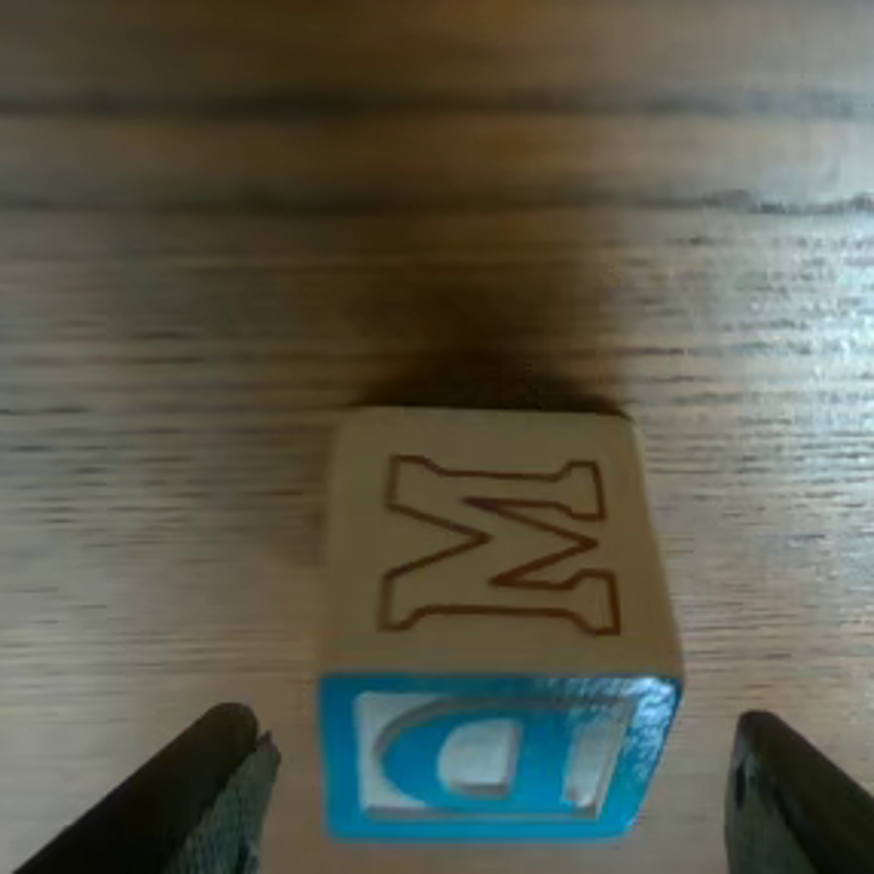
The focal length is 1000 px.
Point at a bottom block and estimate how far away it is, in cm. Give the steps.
Location: (475, 759)
Opposite edges: (324, 756), (657, 759)
Apparent span = sqrt((657 - 324)^2 + (759 - 756)^2) = 333 px
Real span ≈ 2.9 cm
Depth = focal length * real span / apparent span = 1000 * 2.9 / 333 = 8.7 cm
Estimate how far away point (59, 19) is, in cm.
7.3
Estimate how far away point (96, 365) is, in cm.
9.5
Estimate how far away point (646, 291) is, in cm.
9.2
